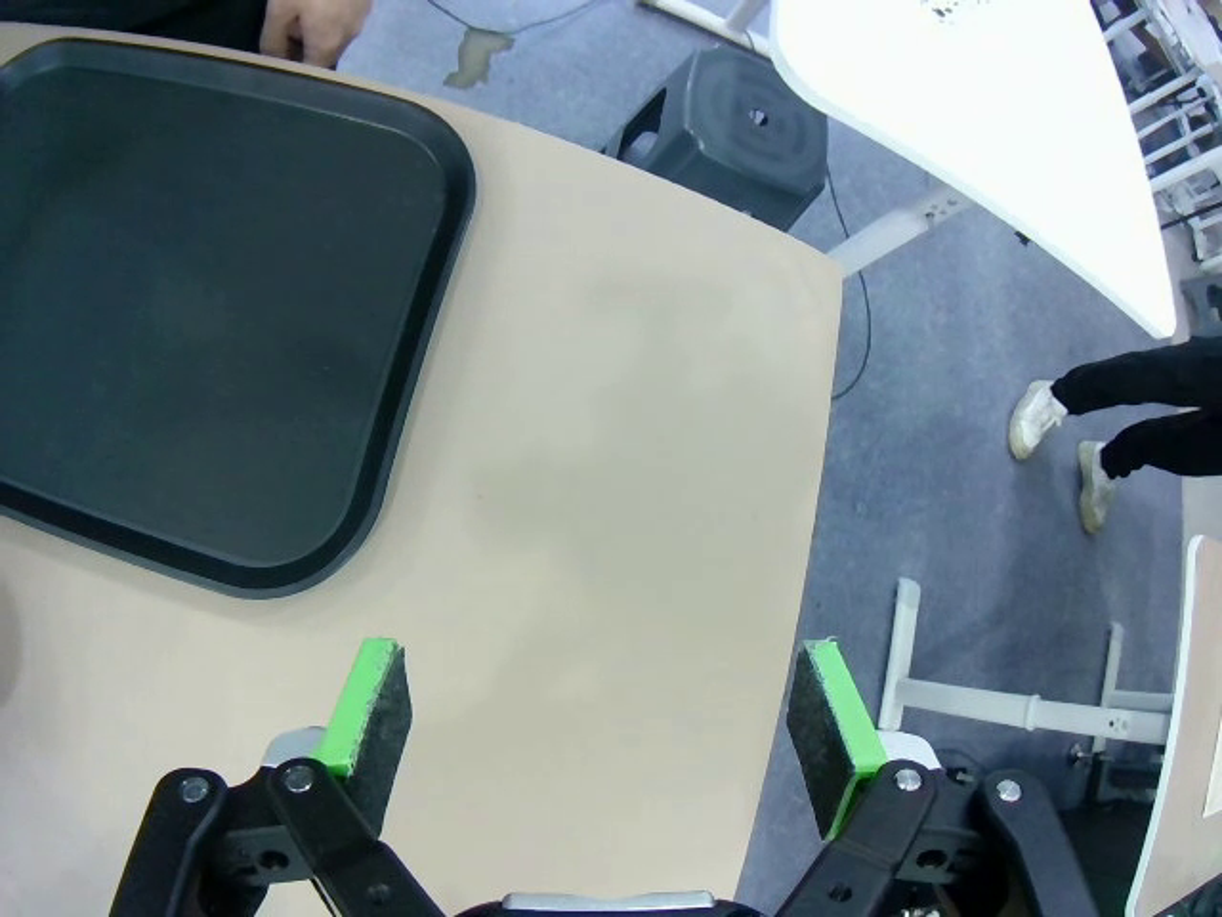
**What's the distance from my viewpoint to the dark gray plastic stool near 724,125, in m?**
0.997 m

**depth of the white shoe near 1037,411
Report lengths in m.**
1.551 m

